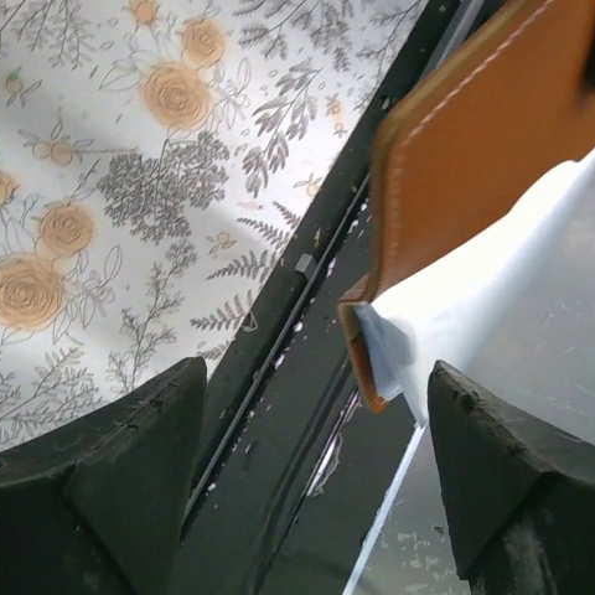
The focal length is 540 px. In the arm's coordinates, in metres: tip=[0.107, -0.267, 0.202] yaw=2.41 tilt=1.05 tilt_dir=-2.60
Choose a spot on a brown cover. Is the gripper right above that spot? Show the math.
Brown cover: at (502, 117)
Where the gripper would land: (170, 362)
Error right in the picture ≈ -0.003 m
Error up in the picture ≈ 0.043 m
Picture right, in the arm's axes = (cos(yaw), sin(yaw)) = (cos(2.41), sin(2.41)) = (-0.744, 0.668)
Picture up, in the arm's axes = (-sin(yaw), cos(yaw)) = (-0.668, -0.744)
Move = error right × picture right + error up × picture up = -0.003 × (-0.744, 0.668) + 0.043 × (-0.668, -0.744) = (-0.026, -0.034) m
New position = tip + move = (0.107, -0.267) + (-0.026, -0.034) = (0.081, -0.301) m
Length of the move = √((-0.026)² + (-0.034)²) = 0.043 m
Lined up (within 0.02 m)? 0.043 ≥ 0.02, so no
